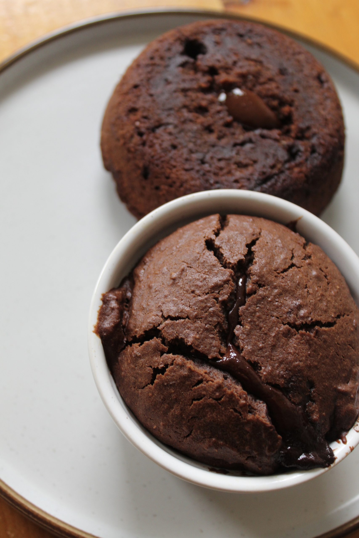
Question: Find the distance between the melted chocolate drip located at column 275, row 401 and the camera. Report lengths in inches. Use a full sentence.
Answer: The range from the camera to the melted chocolate drip located at column 275, row 401 is 7.2 in.

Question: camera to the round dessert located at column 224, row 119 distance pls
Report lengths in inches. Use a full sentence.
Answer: The depth of the round dessert located at column 224, row 119 is 8.9 in.

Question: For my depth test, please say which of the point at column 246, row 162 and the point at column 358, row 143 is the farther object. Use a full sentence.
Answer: Of the point at column 246, row 162 and the point at column 358, row 143, the more remote from the camera is the point at column 358, row 143.

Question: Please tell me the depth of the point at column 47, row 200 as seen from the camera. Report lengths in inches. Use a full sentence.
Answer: The point at column 47, row 200 has a depth from the camera of 9.8 in.

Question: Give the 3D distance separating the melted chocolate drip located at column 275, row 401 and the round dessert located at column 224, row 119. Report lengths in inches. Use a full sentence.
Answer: The distance separating the melted chocolate drip located at column 275, row 401 and the round dessert located at column 224, row 119 is roughly 3.9 in.

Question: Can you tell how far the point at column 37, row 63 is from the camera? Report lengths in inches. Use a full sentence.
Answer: The range from the camera to the point at column 37, row 63 is 10.4 in.

